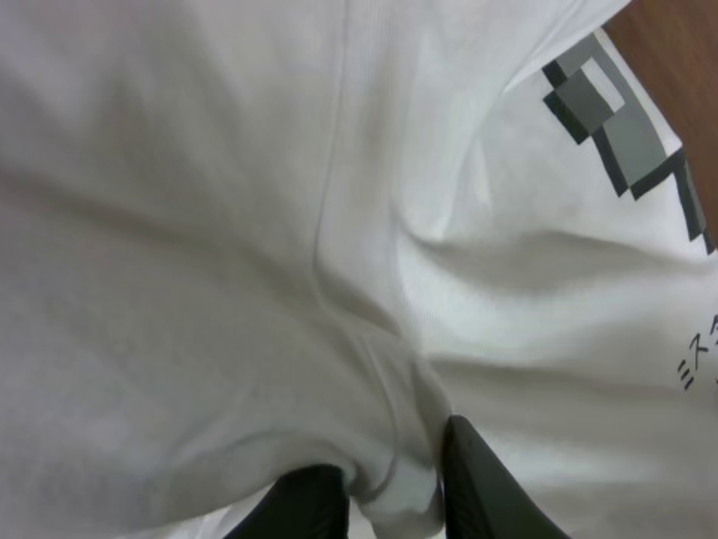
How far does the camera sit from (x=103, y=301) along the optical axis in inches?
4.03

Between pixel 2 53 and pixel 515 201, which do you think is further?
pixel 515 201

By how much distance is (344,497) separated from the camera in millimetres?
95

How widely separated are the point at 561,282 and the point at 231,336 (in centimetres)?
10.8

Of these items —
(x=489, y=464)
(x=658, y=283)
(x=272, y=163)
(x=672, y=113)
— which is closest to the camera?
(x=489, y=464)

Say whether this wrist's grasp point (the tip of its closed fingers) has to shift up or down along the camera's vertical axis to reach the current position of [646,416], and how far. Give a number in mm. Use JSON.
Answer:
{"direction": "down", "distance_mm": 25}

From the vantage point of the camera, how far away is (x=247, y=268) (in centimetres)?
11.7

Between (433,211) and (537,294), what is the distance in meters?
0.047

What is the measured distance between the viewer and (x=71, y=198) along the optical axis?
10.0cm

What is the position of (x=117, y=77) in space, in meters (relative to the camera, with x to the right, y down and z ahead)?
(-0.049, -0.039, 0.102)

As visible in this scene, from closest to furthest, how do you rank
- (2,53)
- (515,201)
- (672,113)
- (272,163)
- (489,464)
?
(489,464), (2,53), (272,163), (515,201), (672,113)

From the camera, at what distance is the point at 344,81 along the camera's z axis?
12.7 cm

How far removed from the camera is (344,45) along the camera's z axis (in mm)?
126

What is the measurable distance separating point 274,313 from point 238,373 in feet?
0.053

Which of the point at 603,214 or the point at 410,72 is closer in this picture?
the point at 410,72

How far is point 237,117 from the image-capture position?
0.115 m

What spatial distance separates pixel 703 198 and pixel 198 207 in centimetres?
22.6

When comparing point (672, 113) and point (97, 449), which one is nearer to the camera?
point (97, 449)

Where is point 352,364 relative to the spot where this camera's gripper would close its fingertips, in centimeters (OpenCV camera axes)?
(-0.9, -1.0, 2.8)

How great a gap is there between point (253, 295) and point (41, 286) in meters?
0.041

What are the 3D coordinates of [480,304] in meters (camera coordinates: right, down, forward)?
(0.037, 0.011, 0.143)

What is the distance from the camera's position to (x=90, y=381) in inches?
3.97

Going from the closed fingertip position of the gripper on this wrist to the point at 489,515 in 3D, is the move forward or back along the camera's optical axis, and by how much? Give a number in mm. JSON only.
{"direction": "back", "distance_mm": 37}

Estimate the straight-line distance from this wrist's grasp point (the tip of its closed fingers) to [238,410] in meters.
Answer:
0.039

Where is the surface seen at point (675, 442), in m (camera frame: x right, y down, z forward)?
(0.132, 0.072, 0.190)

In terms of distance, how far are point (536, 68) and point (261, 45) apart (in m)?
0.091

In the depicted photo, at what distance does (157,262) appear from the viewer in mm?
108
